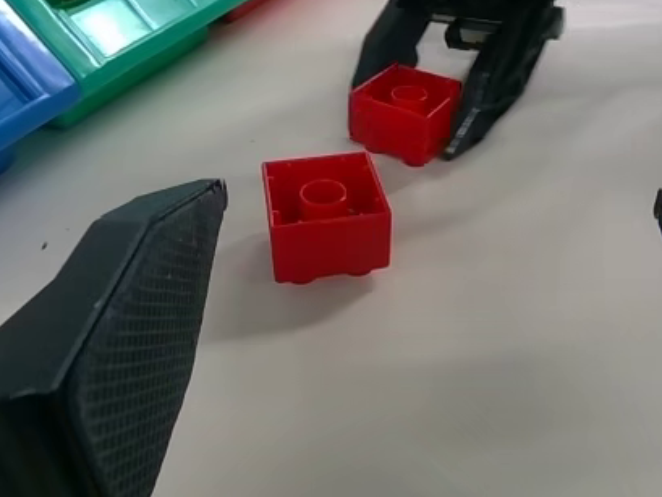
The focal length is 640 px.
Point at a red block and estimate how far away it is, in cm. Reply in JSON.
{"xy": [327, 208], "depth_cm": 16.5}
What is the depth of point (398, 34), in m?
0.262
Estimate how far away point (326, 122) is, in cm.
24.1
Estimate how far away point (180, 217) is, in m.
0.082
